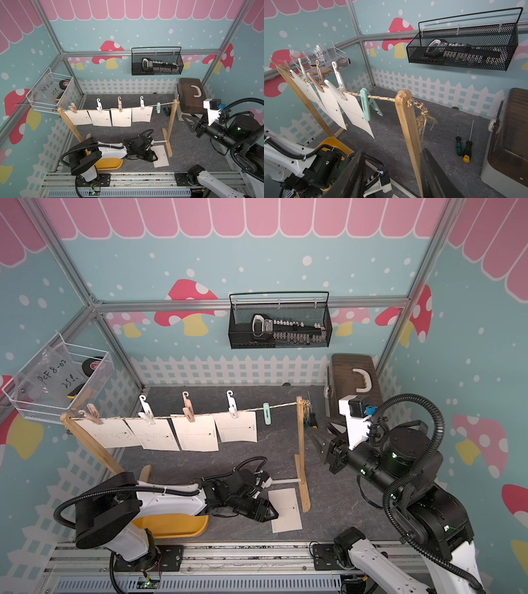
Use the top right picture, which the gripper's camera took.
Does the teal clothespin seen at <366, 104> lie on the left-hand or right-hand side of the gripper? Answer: Left
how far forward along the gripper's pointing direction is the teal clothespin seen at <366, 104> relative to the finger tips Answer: 0.107m
